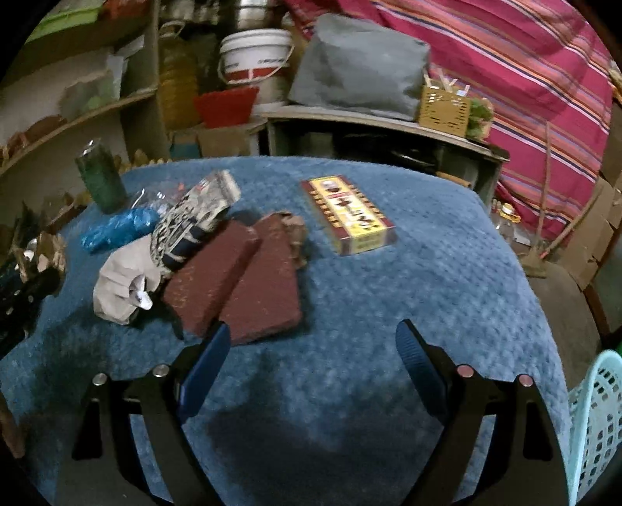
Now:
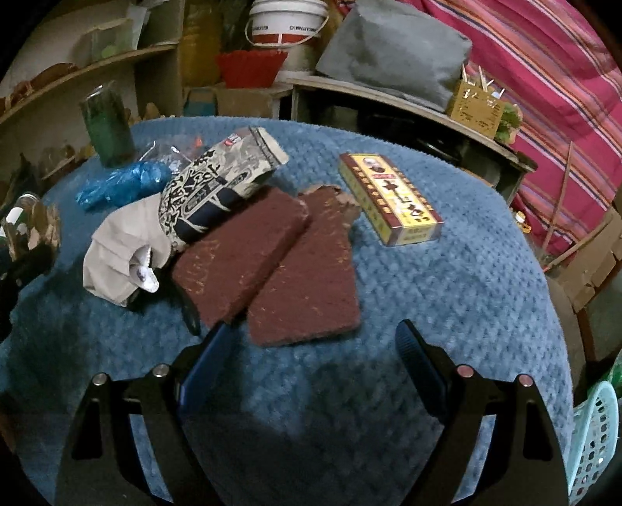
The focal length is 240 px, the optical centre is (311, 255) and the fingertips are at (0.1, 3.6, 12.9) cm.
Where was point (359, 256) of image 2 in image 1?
[315, 267]
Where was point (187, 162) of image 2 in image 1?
[171, 205]
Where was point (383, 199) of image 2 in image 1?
[335, 216]
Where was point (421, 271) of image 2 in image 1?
[374, 273]
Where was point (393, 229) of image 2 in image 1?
[342, 240]
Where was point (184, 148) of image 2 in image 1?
[169, 193]
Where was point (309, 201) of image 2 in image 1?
[259, 227]
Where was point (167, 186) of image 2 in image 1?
[156, 228]
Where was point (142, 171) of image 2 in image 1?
[134, 217]
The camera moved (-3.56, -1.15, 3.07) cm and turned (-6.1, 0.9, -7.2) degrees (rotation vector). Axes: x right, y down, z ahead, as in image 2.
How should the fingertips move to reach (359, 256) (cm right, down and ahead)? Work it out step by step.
Match in image 1: (315, 267)
Lens distortion: small
Without the rotation = (315, 267) rotated by (6.1, -0.9, 7.2) degrees = (311, 242)
Parallax in x = 311 - 359 = -48 px
Pixels from centre = 311 - 311 = 0 px
Depth = (focal length * move right - pixels from centre * move ahead) / parallax = (240 * (-3.56) - 0 * 3.07) / (-48) = (-854.4 - 0) / (-48) = -854.4 / (-48) = 17.8 cm
Right of the camera = (x - centre x) * depth / focal length = (359 - 311) * 17.8 / 240 = 3.6 cm
Down from the camera = (y - centre y) * depth / focal length = (256 - 255) * 17.8 / 240 = 0.1 cm
Offset = (right, down, depth) - fingertips = (3.6, 0.1, 17.8) - (0.1, 3.6, 12.9) = (3.5, -3.5, 4.9) cm
Is that point where the fingertips would close? no
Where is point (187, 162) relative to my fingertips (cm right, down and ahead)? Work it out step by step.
Match in image 1: (171, 205)
Lens distortion: too large to triangulate
Depth by eye ~ 21.8 cm
Right of the camera ~ -13.4 cm
Down from the camera ~ -10.0 cm
Offset = (right, down, depth) - fingertips = (-13.4, -10.0, 21.8) - (0.1, 3.6, 12.9) = (-13.5, -13.6, 8.9) cm
Is that point where the fingertips would close? no
